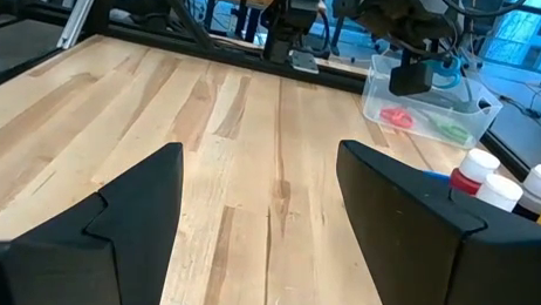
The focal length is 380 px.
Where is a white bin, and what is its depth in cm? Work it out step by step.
Location: (452, 113)
Opposite edges: (366, 84), (492, 120)
Size in pixels = √((492 − 366)² + (120 − 84)²) = 131 px
Physical size ≈ 19.9 cm
Depth = focal length × physical size / size in pixels = 380 × 19.9 / 131 = 57.7 cm
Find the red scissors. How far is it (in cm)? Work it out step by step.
Location: (395, 115)
Opposite edges: (385, 108), (412, 125)
Size in pixels = √((412 − 385)² + (125 − 108)²) = 32 px
Physical size ≈ 5.1 cm
Depth = focal length × physical size / size in pixels = 380 × 5.1 / 32 = 60.6 cm
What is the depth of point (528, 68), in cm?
399.6
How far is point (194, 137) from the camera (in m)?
0.473
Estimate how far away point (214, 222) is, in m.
0.347
